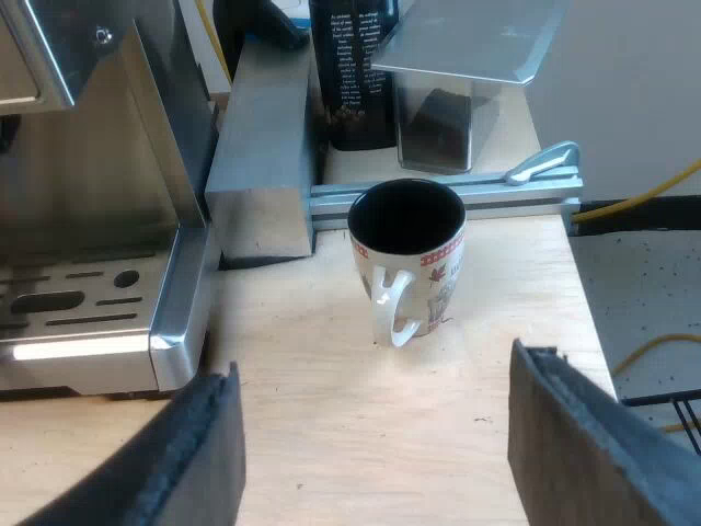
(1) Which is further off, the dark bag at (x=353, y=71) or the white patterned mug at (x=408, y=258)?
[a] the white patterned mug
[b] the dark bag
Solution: b
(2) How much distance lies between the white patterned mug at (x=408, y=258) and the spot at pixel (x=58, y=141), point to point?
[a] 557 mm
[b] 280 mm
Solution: b
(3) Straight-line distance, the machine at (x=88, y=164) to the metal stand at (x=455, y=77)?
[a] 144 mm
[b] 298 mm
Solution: b
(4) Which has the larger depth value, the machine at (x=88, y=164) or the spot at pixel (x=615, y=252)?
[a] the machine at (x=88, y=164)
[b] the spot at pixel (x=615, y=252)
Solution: b
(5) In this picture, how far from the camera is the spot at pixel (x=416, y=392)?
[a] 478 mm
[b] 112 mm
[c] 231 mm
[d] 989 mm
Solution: a
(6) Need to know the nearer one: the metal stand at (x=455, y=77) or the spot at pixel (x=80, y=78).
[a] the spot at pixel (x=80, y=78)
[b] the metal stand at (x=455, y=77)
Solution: a
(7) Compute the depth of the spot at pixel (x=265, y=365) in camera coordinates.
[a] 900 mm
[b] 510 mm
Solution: b
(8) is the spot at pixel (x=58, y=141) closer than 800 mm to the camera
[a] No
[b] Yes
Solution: b
